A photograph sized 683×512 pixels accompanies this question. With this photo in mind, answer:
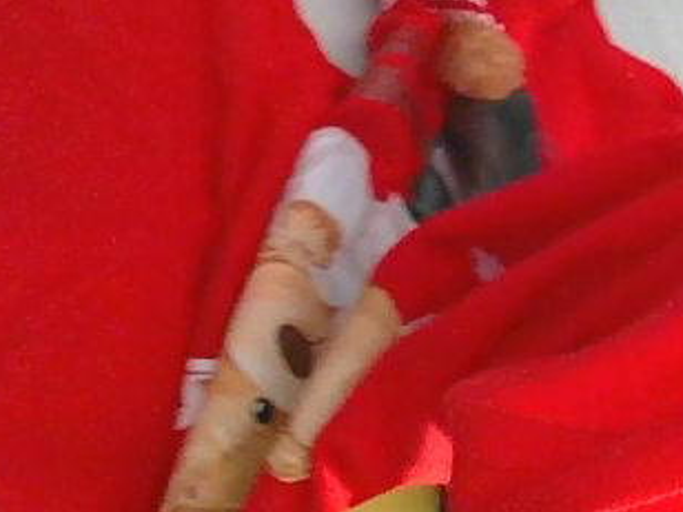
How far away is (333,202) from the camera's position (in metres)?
0.330

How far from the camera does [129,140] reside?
319 millimetres

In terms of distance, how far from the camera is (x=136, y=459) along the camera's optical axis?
0.956ft

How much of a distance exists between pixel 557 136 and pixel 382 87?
0.109 metres

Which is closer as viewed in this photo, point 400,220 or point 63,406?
point 63,406

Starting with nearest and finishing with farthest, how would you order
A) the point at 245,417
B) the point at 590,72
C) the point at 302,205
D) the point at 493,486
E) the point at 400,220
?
the point at 493,486 < the point at 245,417 < the point at 302,205 < the point at 400,220 < the point at 590,72

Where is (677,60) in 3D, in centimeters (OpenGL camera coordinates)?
(20.6, 12.0, -51.1)

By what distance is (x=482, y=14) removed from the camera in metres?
0.363

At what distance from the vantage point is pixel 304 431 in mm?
244

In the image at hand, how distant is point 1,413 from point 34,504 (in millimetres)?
29

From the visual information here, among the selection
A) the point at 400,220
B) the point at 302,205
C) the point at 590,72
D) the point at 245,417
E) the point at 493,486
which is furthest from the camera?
the point at 590,72

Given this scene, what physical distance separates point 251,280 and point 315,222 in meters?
0.033

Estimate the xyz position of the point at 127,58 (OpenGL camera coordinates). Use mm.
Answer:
(-78, 73, -327)

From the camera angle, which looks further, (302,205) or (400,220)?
(400,220)

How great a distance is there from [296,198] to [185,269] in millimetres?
47

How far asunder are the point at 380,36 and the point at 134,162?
117 mm

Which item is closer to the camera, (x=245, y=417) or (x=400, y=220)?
(x=245, y=417)

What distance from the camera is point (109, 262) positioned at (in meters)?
0.306

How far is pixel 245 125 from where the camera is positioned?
0.331 metres

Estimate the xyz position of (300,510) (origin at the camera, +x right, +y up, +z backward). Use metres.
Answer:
(-0.011, -0.071, -0.249)

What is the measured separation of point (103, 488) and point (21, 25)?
6.30 inches

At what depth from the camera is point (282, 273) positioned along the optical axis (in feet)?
1.004

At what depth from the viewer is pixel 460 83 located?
365 mm
